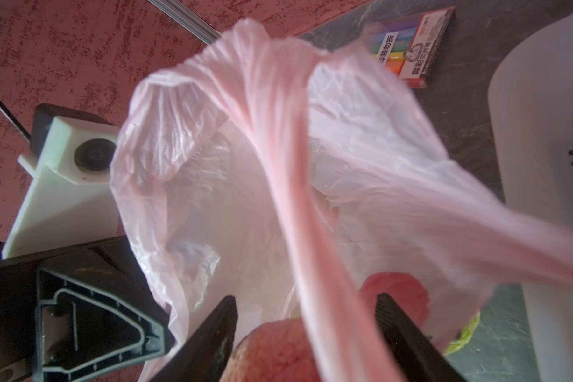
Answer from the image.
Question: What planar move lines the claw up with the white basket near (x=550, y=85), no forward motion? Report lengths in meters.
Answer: 0.156 metres right; 0.081 metres up.

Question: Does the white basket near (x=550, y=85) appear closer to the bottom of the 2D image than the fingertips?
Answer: No.

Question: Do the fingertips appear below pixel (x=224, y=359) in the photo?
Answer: No.

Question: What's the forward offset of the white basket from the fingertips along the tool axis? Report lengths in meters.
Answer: 0.086 metres.

